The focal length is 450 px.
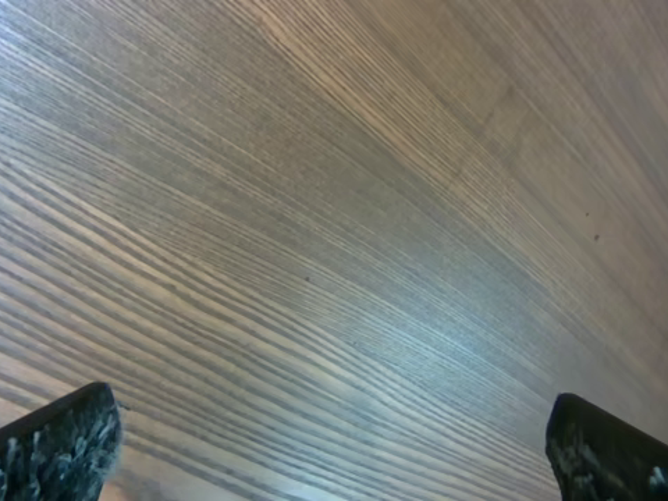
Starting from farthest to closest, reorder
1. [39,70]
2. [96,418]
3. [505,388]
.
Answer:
[505,388], [39,70], [96,418]

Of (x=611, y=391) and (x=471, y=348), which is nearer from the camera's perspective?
(x=471, y=348)

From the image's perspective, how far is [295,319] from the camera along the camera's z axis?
0.278 m

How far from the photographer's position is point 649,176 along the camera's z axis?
0.427 meters

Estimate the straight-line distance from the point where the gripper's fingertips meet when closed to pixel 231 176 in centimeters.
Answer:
17.7

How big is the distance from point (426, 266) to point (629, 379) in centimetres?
31.7

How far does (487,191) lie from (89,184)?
25.9cm

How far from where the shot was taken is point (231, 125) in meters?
0.241

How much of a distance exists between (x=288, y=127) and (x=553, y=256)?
0.257m

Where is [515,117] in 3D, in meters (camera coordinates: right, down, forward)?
(0.135, -0.099, 0.334)

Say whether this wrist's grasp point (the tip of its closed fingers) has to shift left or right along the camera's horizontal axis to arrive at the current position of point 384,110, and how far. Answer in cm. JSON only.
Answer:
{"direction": "right", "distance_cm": 3.2}

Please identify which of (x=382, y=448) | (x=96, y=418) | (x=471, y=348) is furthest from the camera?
(x=471, y=348)

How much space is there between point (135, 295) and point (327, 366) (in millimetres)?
127

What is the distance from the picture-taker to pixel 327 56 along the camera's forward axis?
0.259 meters

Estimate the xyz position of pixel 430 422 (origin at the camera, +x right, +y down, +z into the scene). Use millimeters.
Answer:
(75, 132, 345)

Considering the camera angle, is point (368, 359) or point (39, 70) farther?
point (368, 359)

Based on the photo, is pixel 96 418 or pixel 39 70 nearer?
pixel 96 418

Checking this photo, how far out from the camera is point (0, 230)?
0.664 ft

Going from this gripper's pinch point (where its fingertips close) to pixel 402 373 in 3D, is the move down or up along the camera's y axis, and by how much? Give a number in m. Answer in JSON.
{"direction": "down", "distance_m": 0.055}

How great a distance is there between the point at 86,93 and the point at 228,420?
19.1 cm

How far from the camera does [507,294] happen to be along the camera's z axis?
14.22 inches

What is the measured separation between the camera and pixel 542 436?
41.6 cm

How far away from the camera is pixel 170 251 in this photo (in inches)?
9.35

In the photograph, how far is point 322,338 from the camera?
0.288 m

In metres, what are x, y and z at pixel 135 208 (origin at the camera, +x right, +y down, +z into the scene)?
(-0.099, -0.021, 0.226)

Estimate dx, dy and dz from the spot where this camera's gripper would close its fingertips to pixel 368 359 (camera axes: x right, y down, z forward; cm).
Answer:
(2.3, 4.0, 21.2)

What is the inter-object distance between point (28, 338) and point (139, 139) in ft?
0.357
